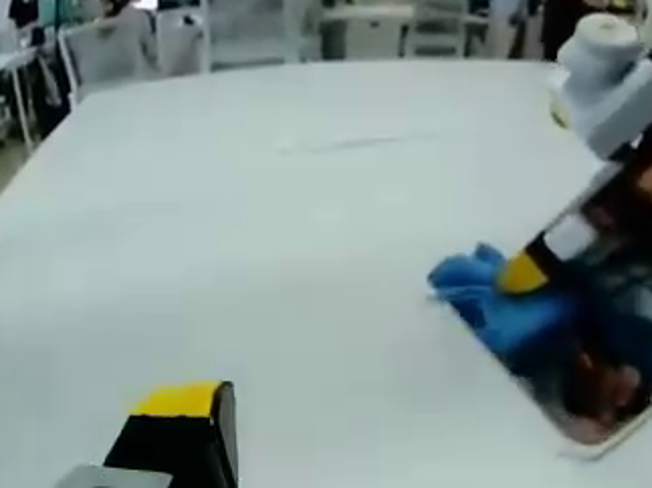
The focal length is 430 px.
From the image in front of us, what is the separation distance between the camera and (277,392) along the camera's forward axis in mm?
262

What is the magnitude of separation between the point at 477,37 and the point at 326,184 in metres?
3.400

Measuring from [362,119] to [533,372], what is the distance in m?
0.540

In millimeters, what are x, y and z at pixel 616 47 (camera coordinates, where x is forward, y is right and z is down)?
(173, 151, -107)

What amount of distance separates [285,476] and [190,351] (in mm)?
118

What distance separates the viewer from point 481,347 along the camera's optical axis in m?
0.275

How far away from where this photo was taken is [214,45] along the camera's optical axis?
1.900m

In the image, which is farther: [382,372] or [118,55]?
[118,55]

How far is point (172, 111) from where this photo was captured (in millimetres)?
789

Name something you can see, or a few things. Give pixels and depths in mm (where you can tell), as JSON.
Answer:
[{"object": "white table", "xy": [263, 269], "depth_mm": 370}, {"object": "blue cleaning cloth", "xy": [485, 285], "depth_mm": 298}, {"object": "dark rectangular mirror", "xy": [630, 345]}]

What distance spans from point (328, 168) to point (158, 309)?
0.952 feet

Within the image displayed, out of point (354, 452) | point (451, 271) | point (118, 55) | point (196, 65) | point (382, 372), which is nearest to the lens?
point (354, 452)

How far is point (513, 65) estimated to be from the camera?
3.845 ft

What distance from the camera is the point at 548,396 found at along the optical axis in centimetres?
22.8

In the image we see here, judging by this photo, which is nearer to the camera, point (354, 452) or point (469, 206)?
point (354, 452)

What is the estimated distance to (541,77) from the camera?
103.5 cm

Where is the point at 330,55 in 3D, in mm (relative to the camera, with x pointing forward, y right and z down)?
(3014, -30, -1390)

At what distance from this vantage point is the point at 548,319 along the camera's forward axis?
0.267 metres
